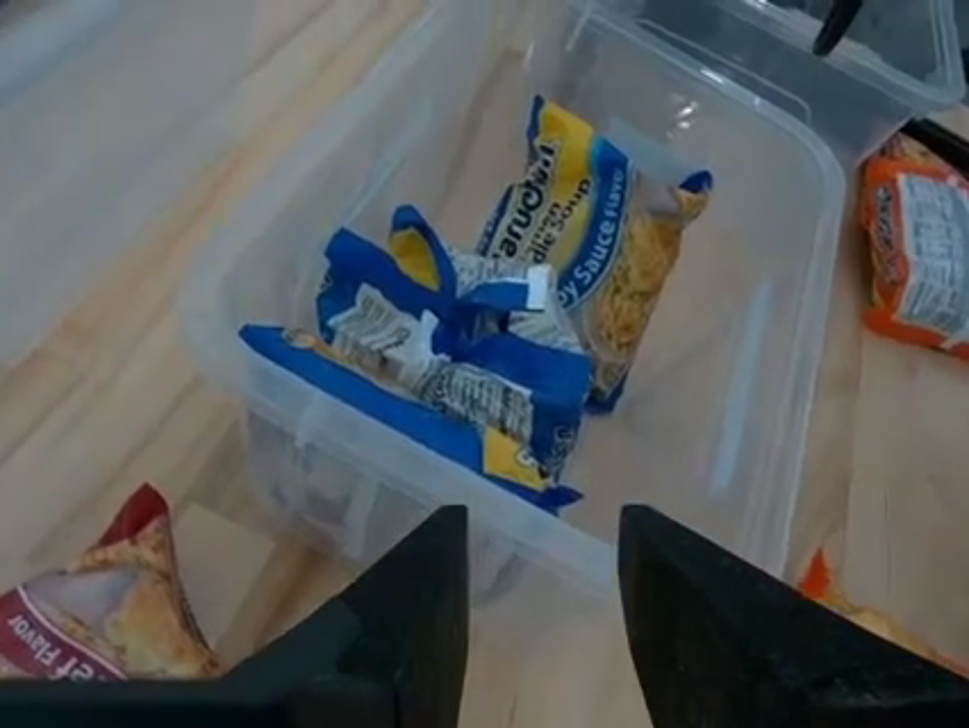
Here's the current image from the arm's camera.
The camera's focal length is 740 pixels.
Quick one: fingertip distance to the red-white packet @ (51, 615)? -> 8.5 inches
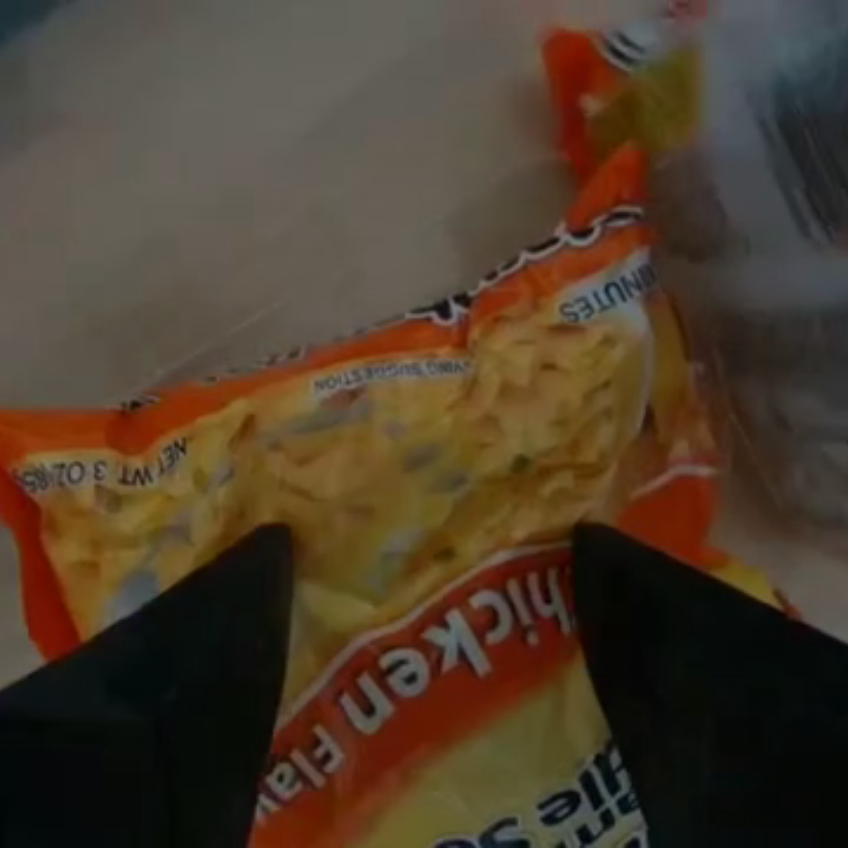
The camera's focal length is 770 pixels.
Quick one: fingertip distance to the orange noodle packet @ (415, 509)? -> 0.5 inches
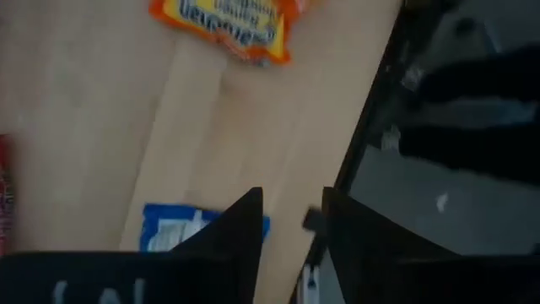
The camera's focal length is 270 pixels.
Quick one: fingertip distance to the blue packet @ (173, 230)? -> 7.1 inches
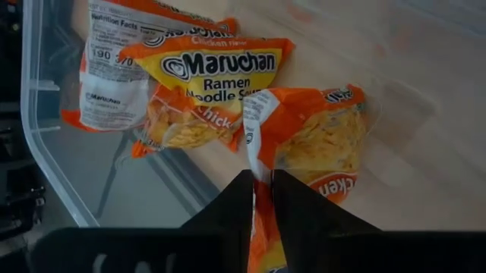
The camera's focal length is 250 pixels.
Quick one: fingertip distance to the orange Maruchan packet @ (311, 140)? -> 1.2 inches
